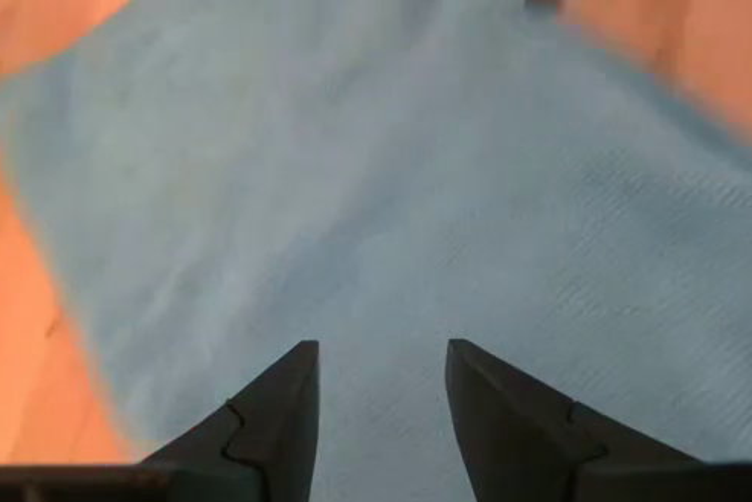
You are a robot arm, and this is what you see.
[request] From the wrist camera view, how far is the blue cloth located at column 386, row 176 from the fingertips?
[reply] around 7.4 cm
